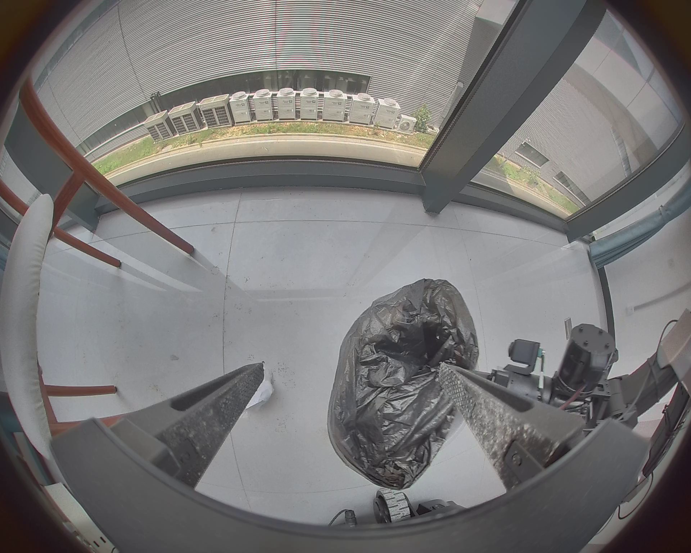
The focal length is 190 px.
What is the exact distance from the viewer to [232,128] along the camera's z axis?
40.7 cm

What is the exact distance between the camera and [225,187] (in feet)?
1.711

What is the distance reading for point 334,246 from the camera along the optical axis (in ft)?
1.750

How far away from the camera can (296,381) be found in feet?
1.368

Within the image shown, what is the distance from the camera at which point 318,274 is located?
1.650ft

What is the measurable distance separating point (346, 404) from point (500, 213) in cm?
103.1

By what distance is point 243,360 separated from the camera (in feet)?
1.348

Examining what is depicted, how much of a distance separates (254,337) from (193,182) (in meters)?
0.534

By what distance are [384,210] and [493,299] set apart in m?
0.515

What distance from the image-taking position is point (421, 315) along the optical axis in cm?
25.4

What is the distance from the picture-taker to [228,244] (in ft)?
1.587

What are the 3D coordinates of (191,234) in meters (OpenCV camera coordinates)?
(-0.477, -0.132, 0.472)

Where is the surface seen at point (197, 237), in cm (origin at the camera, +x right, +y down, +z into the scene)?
(-45.1, -12.0, 47.2)

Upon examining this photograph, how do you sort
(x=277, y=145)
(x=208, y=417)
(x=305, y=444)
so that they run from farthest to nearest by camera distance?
(x=277, y=145)
(x=305, y=444)
(x=208, y=417)

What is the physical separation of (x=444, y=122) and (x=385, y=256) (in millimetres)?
468

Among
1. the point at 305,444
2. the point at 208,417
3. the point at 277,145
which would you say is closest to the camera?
the point at 208,417

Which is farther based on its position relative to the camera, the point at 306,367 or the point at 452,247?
the point at 452,247

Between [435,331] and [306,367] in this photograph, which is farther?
[306,367]

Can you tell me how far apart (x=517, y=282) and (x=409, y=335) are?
750 mm

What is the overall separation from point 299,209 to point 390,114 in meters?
0.395

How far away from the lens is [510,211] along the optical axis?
72.5 centimetres

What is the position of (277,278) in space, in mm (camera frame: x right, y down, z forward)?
(-180, 4, 482)
